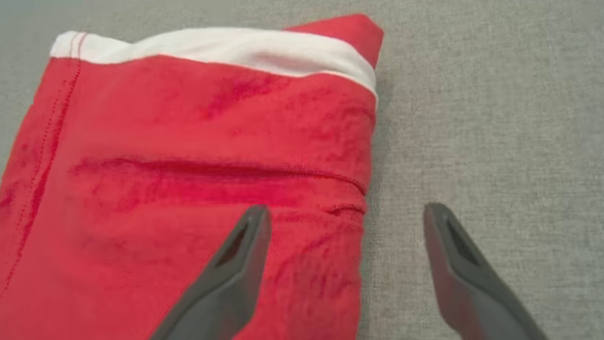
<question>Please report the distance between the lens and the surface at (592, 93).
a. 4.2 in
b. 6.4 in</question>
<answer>b.</answer>
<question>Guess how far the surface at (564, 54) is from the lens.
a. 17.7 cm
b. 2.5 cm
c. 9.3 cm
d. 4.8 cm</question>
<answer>a.</answer>
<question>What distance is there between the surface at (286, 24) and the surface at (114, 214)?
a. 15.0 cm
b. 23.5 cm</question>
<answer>a.</answer>
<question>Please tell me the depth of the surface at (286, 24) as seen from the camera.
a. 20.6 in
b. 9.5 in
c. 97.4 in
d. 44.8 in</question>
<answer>b.</answer>
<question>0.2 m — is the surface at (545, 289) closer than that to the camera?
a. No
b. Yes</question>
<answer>b.</answer>
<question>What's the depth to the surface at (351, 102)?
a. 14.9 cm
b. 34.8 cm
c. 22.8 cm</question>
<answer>a.</answer>
